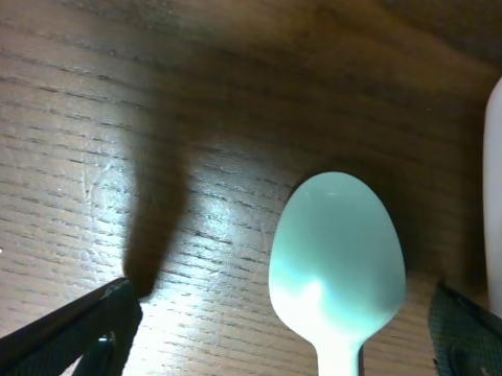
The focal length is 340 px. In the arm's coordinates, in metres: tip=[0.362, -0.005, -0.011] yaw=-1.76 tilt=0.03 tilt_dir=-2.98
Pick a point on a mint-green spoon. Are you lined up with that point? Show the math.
Mint-green spoon: at (337, 273)
Where the gripper would land: (278, 310)
Error right in the image ~ 0.013 m
Error up in the image ~ 0.020 m
Image right, in the arm's axes = (cos(yaw), sin(yaw)) = (cos(-1.76), sin(-1.76)) = (-0.188, -0.982)
Image up, in the arm's axes = (-sin(yaw), cos(yaw)) = (0.982, -0.188)
Move = error right * image right + error up * image up = 0.013 * (-0.188, -0.982) + 0.020 * (0.982, -0.188) = (0.017, -0.017) m
New position = tip + move = (0.362, -0.005) + (0.017, -0.017) = (0.379, -0.022) m
Distance to move = sqrt(0.017**2 + (-0.017)**2) = 0.024 m
Lined up (within 0.02 m)? 0.024 >= 0.02, so no
